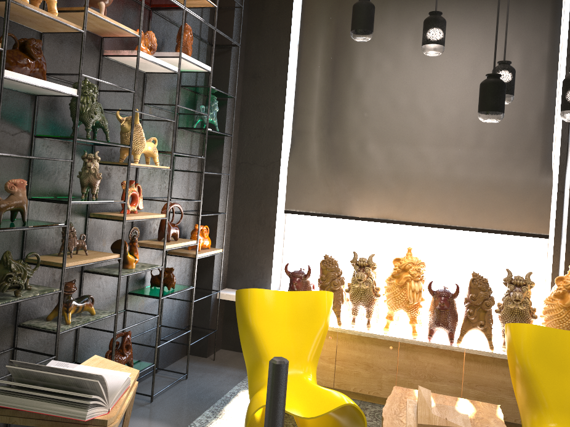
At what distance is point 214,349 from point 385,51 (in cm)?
295

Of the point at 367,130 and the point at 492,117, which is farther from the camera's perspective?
the point at 492,117

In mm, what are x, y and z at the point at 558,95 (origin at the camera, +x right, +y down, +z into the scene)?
(2259, -976, 4407)

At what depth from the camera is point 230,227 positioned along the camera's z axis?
5.07 m

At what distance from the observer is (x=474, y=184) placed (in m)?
4.39

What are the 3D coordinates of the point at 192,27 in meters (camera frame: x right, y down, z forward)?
(-0.76, -1.52, 4.38)

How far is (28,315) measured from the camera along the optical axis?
119 inches

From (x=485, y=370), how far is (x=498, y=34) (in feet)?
8.52

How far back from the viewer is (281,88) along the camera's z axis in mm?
4882

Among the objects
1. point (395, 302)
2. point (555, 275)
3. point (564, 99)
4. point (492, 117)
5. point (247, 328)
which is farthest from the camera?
point (492, 117)

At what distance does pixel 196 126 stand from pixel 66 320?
2.12 m

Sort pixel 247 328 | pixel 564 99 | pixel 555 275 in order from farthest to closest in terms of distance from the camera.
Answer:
1. pixel 555 275
2. pixel 247 328
3. pixel 564 99

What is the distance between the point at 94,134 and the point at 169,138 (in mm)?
1072

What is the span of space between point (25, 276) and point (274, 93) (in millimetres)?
2907

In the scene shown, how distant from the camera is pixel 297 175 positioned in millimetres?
4853

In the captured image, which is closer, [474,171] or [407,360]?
[407,360]

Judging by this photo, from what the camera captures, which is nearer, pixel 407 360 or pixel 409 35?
pixel 407 360

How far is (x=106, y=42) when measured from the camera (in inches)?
133

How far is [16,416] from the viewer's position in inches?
88.1

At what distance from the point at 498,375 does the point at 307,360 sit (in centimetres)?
138

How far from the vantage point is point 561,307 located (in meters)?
3.61

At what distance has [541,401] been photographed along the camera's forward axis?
3.03 m

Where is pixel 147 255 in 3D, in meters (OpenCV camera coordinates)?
(-1.02, 0.31, 4.10)
